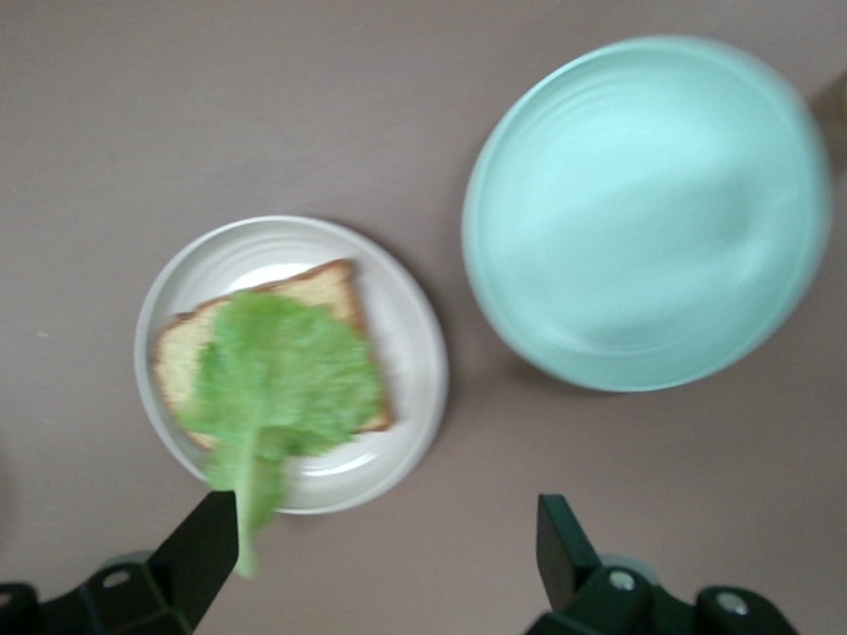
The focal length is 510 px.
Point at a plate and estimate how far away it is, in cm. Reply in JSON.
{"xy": [645, 221], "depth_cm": 31.3}
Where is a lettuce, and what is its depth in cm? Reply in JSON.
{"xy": [286, 386], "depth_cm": 30.9}
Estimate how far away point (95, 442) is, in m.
0.38
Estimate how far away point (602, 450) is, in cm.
34.9
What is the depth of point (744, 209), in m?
0.30
